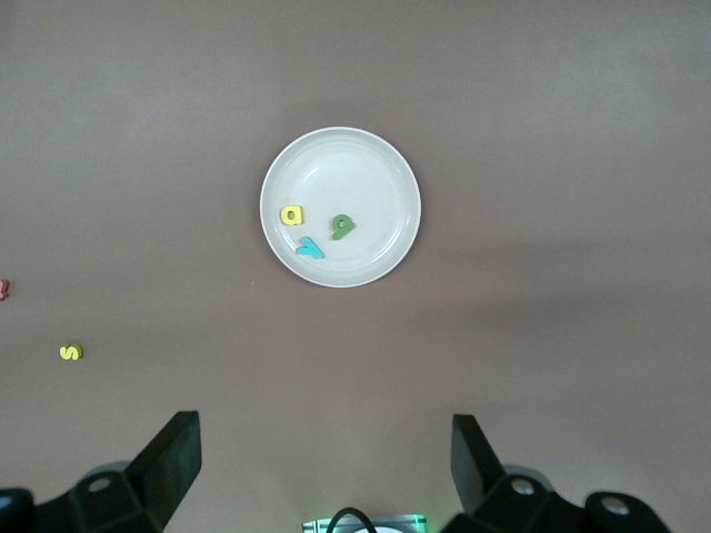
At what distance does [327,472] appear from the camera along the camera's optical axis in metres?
0.652

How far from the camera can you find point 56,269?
0.568 metres

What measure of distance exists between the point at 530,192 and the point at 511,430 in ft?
1.144

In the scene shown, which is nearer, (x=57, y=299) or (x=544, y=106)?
(x=544, y=106)

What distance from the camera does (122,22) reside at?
1.628ft

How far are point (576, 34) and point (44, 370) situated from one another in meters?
0.826

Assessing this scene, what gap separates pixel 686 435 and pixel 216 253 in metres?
0.734

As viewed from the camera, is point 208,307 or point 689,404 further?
point 689,404

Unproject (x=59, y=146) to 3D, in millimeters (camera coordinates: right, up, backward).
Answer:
(-372, 152, -529)

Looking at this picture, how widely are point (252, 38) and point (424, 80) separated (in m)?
0.210

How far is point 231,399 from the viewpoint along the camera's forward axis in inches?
24.38

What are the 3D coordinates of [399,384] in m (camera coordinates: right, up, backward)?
(0.059, -0.167, -0.615)

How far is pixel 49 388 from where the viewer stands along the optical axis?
611mm

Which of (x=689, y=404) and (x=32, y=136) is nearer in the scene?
(x=32, y=136)

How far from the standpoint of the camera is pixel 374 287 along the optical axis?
0.579 metres

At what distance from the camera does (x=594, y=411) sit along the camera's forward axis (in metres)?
0.628

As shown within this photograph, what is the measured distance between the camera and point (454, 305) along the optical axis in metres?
0.586

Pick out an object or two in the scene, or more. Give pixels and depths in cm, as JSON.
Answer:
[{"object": "beige plate", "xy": [356, 167], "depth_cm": 53.4}]
